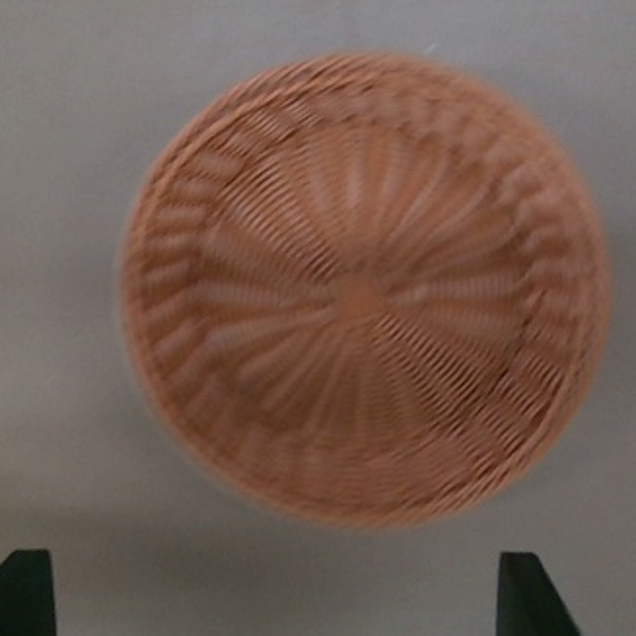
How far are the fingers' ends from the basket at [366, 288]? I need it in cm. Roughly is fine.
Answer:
34cm
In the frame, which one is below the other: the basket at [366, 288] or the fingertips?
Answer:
the fingertips
